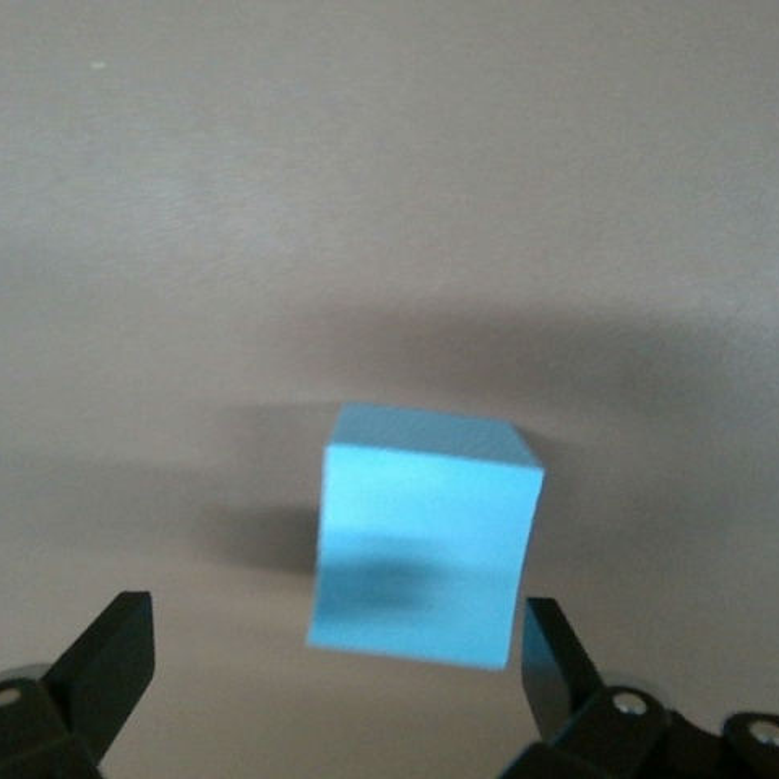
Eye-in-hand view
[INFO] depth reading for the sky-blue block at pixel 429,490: 162 mm.
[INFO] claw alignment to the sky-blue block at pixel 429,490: Right: 23 mm; up: 38 mm.
